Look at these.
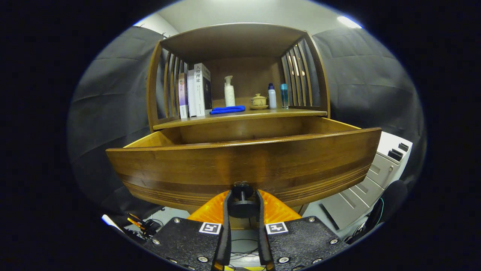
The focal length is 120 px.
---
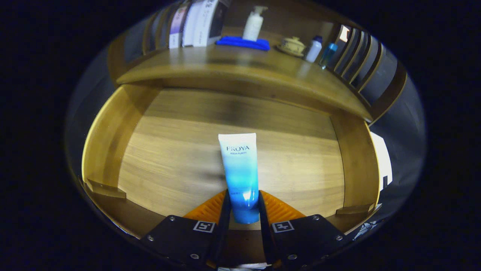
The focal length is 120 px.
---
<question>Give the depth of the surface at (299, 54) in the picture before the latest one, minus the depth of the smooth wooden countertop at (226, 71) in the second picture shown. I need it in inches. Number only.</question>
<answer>8.5</answer>
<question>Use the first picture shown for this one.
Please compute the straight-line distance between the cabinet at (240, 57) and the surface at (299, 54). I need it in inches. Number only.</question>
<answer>12.7</answer>
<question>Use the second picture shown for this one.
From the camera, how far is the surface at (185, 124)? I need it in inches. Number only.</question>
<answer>8.1</answer>
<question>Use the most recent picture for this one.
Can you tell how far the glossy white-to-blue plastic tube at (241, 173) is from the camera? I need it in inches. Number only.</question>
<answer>4.6</answer>
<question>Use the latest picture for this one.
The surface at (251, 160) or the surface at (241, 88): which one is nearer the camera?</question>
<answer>surface at (251, 160)</answer>
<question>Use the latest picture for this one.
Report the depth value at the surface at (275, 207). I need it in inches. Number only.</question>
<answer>3.6</answer>
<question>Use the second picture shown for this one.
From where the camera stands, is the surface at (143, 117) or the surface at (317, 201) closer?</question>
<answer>surface at (317, 201)</answer>
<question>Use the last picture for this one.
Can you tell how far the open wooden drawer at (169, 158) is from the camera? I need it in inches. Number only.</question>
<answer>6.9</answer>
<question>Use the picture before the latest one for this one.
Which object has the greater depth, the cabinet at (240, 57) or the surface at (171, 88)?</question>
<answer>cabinet at (240, 57)</answer>
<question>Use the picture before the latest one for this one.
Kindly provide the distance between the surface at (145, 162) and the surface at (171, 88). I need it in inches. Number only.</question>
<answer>15.3</answer>
